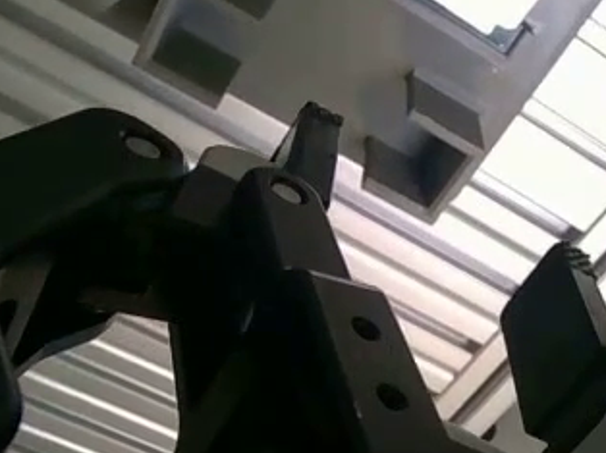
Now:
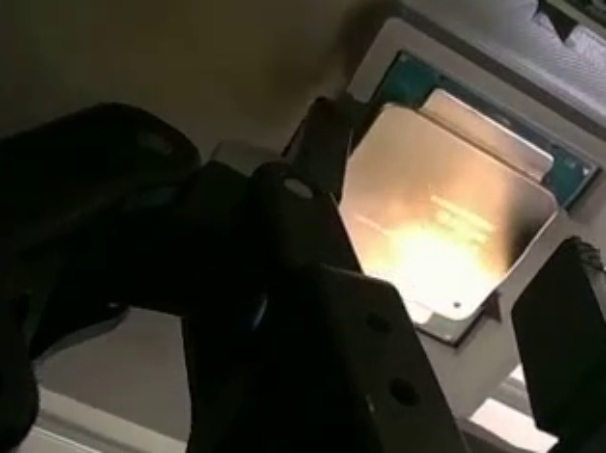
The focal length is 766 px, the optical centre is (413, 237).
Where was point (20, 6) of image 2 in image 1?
out of view
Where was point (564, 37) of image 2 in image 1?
out of view
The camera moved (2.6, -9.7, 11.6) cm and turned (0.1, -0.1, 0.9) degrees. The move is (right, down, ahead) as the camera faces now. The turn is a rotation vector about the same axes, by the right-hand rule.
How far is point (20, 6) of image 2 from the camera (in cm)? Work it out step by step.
Same point in image 1: out of view, so can't triangulate
Depth by eye ≈ 14.5 cm
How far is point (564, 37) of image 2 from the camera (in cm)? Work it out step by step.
Same point in image 1: out of view, so can't triangulate
Depth by eye ≈ 12.8 cm
